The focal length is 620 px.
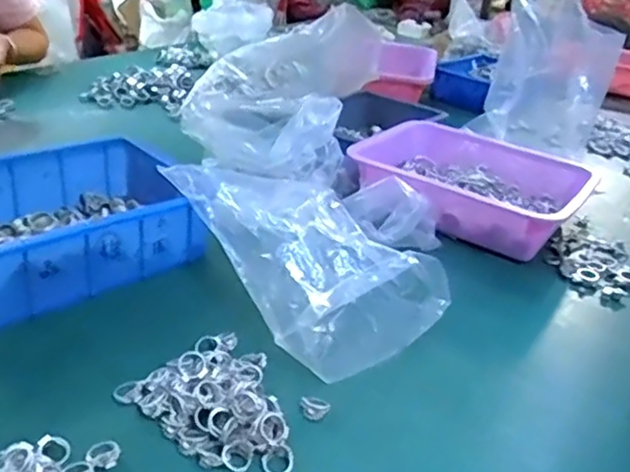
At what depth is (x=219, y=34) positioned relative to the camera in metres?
1.386

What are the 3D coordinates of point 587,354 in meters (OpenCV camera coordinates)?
(0.274, 0.120, 0.611)

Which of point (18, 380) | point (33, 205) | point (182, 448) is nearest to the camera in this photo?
point (182, 448)

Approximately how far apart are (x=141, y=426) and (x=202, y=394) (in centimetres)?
5.0

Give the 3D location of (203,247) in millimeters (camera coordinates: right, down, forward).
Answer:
(-122, 12, 706)

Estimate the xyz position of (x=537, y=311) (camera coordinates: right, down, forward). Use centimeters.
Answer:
(24.4, 8.2, 66.8)

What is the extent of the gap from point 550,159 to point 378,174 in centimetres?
24.9

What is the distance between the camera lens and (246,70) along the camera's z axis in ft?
3.741

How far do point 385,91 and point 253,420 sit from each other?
2.755 feet

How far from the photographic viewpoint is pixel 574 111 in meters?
1.072

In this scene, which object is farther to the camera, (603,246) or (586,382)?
(603,246)

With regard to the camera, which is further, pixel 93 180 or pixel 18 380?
pixel 93 180

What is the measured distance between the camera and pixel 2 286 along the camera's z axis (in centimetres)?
57.4

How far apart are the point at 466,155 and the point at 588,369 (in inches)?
15.74

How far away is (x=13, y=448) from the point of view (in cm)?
45.0

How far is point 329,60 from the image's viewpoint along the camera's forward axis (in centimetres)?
115.1

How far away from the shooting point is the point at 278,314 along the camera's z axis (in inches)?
23.52

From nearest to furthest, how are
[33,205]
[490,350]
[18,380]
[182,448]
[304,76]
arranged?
[182,448] → [18,380] → [490,350] → [33,205] → [304,76]

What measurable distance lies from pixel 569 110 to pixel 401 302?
625mm

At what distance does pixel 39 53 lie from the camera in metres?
1.380

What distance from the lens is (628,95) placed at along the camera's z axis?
1277 mm

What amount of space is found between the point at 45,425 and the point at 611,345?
52.1cm

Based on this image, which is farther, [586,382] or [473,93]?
[473,93]
